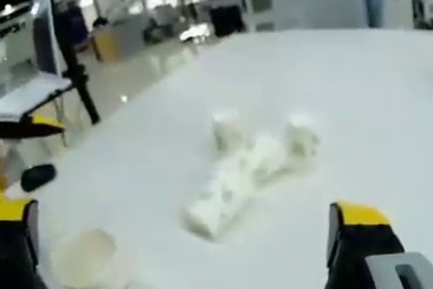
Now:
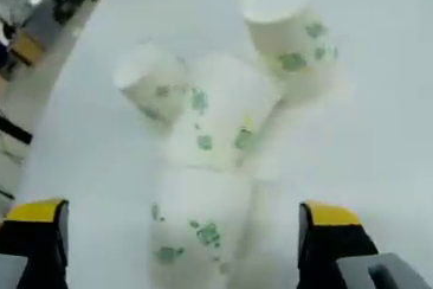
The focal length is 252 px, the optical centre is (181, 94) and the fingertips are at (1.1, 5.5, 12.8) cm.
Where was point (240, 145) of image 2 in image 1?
[257, 176]
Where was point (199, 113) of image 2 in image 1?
[247, 151]
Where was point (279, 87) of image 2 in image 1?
[287, 159]
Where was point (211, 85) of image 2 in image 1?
[258, 144]
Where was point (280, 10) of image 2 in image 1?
[304, 123]
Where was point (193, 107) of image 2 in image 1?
[245, 149]
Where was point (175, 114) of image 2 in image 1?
[234, 149]
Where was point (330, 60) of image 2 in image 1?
[317, 159]
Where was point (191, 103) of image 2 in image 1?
[245, 147]
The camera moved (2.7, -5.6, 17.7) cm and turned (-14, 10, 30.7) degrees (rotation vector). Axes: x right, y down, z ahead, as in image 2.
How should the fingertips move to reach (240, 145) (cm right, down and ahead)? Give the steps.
Same point in image 1: (257, 176)
Lens distortion: small
Corrected for the turn = (257, 176) rotated by (14, -10, -30.7) degrees = (224, 77)
Parallax in y = 77 - 145 = -68 px
Pixels from centre = 77 - 94 = -17 px
Depth = (focal length · move down - pixels from centre · move ahead) / parallax = (252 · (-5.6) - (-17) · 17.7) / (-68) = (-1411.2 - (-300.9)) / (-68) = -1110.3 / (-68) = 16.3 cm
Right of the camera ≈ 4.0 cm
Down from the camera ≈ 3.4 cm
Offset = (right, down, depth) - fingertips = (4.0, 3.4, 16.3) - (1.1, 5.5, 12.8) = (2.9, -2.1, 3.5) cm
Between the fingers? no
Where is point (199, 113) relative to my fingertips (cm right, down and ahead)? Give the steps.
Same point in image 1: (247, 151)
Lens distortion: small
Corrected for the turn = (247, 151) rotated by (14, -10, -30.7) degrees = (206, 62)
Parallax in y = 62 - 113 = -51 px
Pixels from centre = 62 - 94 = -32 px
Depth = (focal length · move down - pixels from centre · move ahead) / parallax = (252 · (-5.6) - (-32) · 17.7) / (-51) = (-1411.2 - (-566.4)) / (-51) = -844.8 / (-51) = 16.6 cm
Right of the camera = (x - centre x) · depth / focal length = (199 - 181) · 16.6 / 252 = 1.2 cm
Down from the camera = (y - centre y) · depth / focal length = (113 - 94) · 16.6 / 252 = 1.3 cm
Offset = (right, down, depth) - fingertips = (1.2, 1.3, 16.6) - (1.1, 5.5, 12.8) = (0.1, -4.2, 3.8) cm
Between the fingers? no
